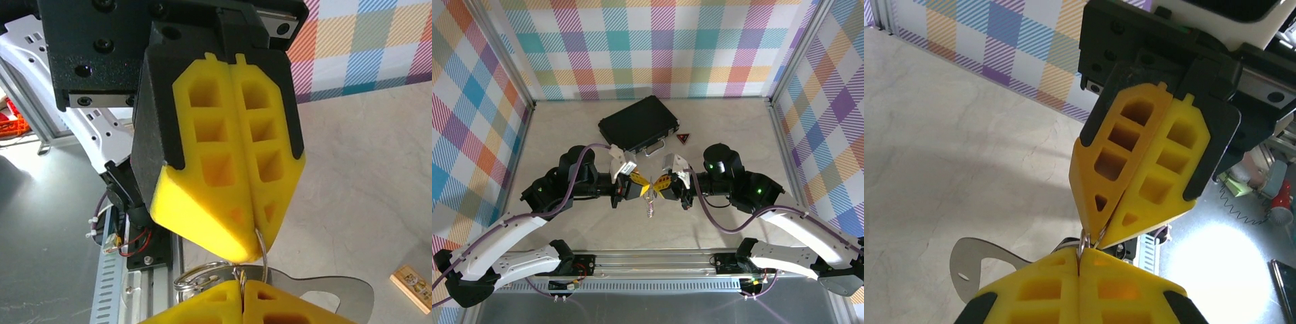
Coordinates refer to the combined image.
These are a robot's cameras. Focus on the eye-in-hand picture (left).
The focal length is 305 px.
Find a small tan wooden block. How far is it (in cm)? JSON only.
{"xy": [415, 289], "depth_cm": 39.6}
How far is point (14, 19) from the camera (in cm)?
34.9
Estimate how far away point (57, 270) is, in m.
0.48
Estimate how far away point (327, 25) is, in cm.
65.7
